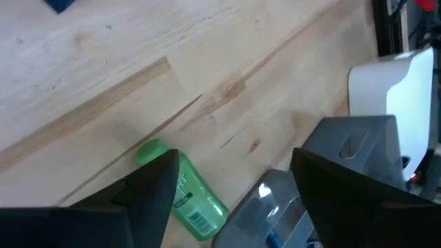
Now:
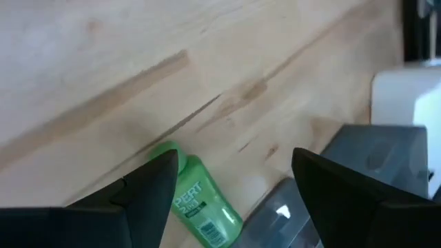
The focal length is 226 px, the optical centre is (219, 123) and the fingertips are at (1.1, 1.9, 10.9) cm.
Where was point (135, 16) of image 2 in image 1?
[118, 28]
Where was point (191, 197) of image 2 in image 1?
[177, 189]
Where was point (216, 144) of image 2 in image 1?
[200, 140]
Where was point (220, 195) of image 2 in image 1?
[205, 186]
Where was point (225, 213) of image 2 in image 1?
[211, 203]
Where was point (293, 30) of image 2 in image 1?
[267, 33]
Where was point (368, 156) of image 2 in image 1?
[344, 146]
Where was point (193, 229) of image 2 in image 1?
[181, 218]
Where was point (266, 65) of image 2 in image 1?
[243, 66]
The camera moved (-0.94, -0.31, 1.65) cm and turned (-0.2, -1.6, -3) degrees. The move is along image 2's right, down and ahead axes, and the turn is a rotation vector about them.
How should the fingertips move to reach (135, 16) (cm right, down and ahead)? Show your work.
Same point in image 1: (118, 28)
Lens distortion: small
Corrected for the turn = (118, 28) rotated by (0.2, 1.6, 3) degrees = (130, 23)
Parallax in y = 23 - 16 = 7 px, too small to triangulate
Depth by eye ~ 13.7 cm
Right of the camera = (x - centre x) * depth / focal length = (135 - 219) * 13.7 / 226 = -5.1 cm
Down from the camera = (y - centre y) * depth / focal length = (16 - 123) * 13.7 / 226 = -6.5 cm
From the fingertips = (right, down, depth) - fingertips = (-5.1, -6.5, 13.7) - (1.1, 1.9, 10.9) = (-6.2, -8.4, 2.8) cm
Would the fingertips close on that exact spot? no
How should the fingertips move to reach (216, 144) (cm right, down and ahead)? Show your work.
Same point in image 1: (200, 140)
Lens distortion: small
Corrected for the turn = (200, 140) rotated by (0.2, 1.6, 3) degrees = (206, 138)
Parallax in x = 206 - 216 = -10 px
Pixels from centre = 206 - 219 = -13 px
Depth = (focal length * move right - pixels from centre * move ahead) / parallax = (226 * (-0.94) - (-13) * 1.65) / (-10) = (-212.44 - (-21.45)) / (-10) = -190.99 / (-10) = 19.1 cm
Right of the camera = (x - centre x) * depth / focal length = (216 - 219) * 19.1 / 226 = -0.3 cm
Down from the camera = (y - centre y) * depth / focal length = (144 - 123) * 19.1 / 226 = 1.8 cm
From the fingertips = (right, down, depth) - fingertips = (-0.3, 1.8, 19.1) - (1.1, 1.9, 10.9) = (-1.4, -0.1, 8.2) cm
Would the fingertips close on that exact spot? no
